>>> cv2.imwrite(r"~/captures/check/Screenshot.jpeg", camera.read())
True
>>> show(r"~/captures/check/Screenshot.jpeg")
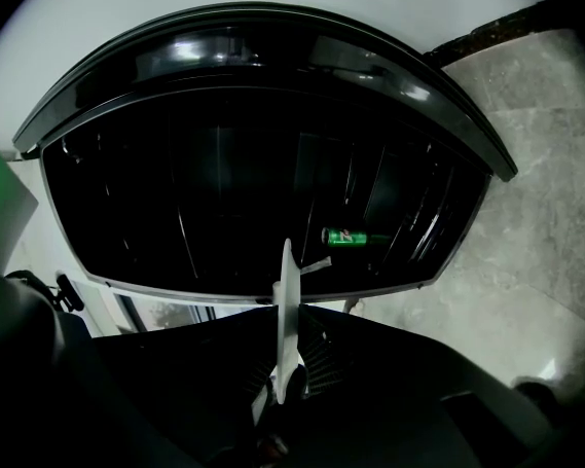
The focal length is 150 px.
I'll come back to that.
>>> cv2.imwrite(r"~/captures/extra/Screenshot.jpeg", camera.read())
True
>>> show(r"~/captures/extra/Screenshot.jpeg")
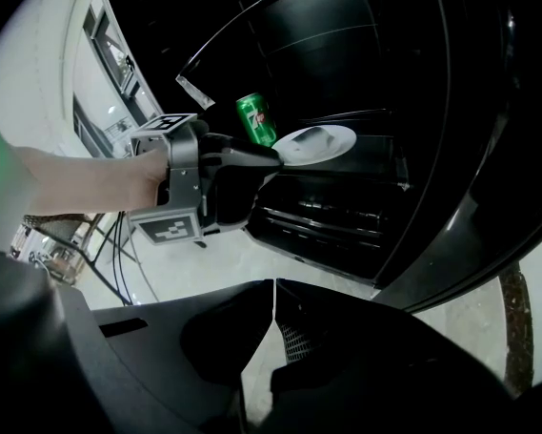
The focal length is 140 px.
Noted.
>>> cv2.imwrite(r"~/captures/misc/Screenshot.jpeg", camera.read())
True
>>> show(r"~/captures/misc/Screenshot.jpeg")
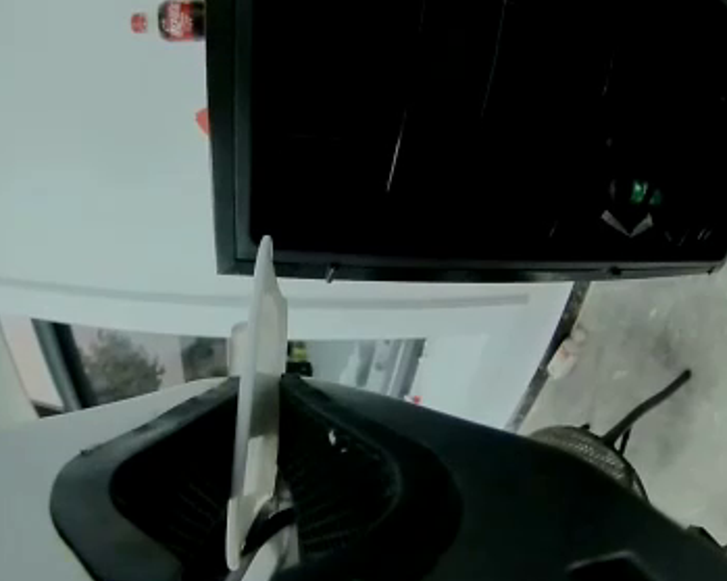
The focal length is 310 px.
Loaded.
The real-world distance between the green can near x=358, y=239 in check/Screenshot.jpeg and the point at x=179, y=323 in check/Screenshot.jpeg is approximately 157.3 centimetres.
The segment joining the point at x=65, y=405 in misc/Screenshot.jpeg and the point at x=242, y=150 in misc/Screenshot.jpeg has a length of 158.6 centimetres.
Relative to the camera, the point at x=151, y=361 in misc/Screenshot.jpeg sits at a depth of 107.1 centimetres.
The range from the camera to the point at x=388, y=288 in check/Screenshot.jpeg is 32.6 centimetres.
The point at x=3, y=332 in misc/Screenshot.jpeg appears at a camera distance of 73.3 centimetres.
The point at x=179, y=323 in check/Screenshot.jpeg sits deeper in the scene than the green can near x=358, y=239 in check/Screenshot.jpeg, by 70.4 centimetres.
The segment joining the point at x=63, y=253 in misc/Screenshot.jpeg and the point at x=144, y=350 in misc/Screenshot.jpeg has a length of 67.4 centimetres.
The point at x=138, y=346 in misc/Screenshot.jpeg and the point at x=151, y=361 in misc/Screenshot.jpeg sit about 8.2 centimetres from each other.
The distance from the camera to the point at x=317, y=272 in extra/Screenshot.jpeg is 34.0 centimetres.
